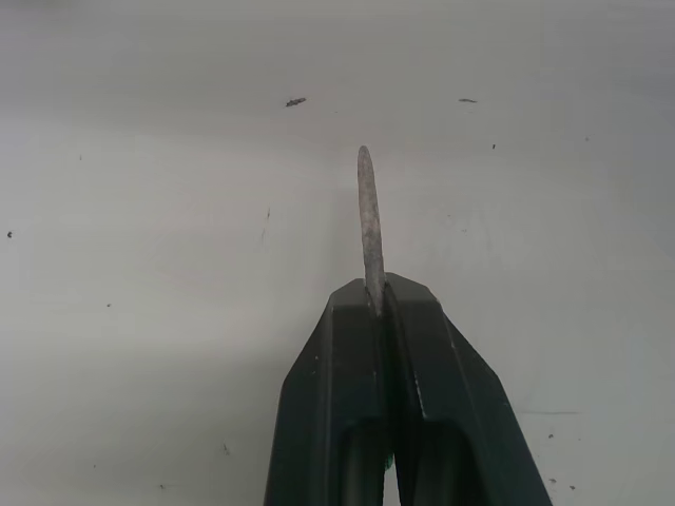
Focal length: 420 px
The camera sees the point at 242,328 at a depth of 11.5 cm.
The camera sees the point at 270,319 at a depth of 11.6 cm.
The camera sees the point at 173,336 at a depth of 11.4 cm.
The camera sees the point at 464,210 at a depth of 13.1 cm.
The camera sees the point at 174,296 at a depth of 12.0 cm.
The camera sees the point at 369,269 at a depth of 9.9 cm.
